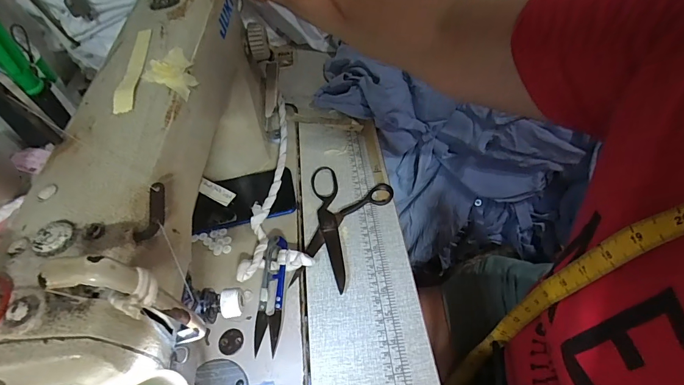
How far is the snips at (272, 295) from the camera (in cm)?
37.6
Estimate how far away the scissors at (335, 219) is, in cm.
42.4
